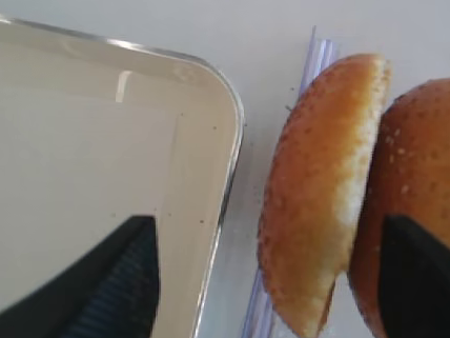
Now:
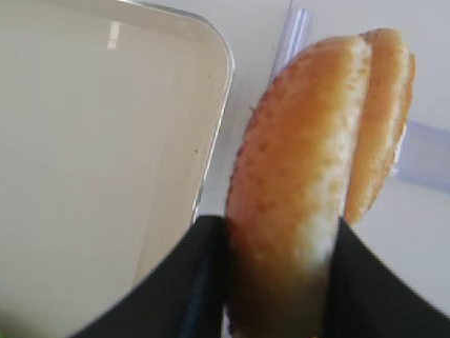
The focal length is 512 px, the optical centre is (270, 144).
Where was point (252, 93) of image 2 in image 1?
[268, 146]
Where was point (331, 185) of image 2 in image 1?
moved
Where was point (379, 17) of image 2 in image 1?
[423, 47]
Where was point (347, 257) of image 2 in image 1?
on the gripper
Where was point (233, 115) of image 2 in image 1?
[246, 174]
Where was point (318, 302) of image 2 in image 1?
on the gripper
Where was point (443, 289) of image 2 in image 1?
out of view
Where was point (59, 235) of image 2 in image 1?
hidden
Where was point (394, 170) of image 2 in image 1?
out of view
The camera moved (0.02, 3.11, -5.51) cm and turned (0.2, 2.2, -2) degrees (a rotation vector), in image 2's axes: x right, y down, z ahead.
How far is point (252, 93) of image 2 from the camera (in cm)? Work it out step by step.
Match in image 1: (268, 146)
Lens distortion: small
Corrected for the turn = (268, 146) rotated by (-0.2, -2.2, 2) degrees = (248, 147)
Shift in y = 147 − 93 = 54 px
Pixels from centre = 147 − 144 = 3 px
Depth = (focal length × move down − pixels from centre × move ahead) ÷ shift = (512 × 3.11 − 3 × (-5.51)) ÷ 54 = (1592.32 − (-16.53)) ÷ 54 = 1608.85 ÷ 54 = 29.8 cm
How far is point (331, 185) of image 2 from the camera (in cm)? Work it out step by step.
Match in image 1: it moved, so can't triangulate
Estimated depth ≈ 9.7 cm
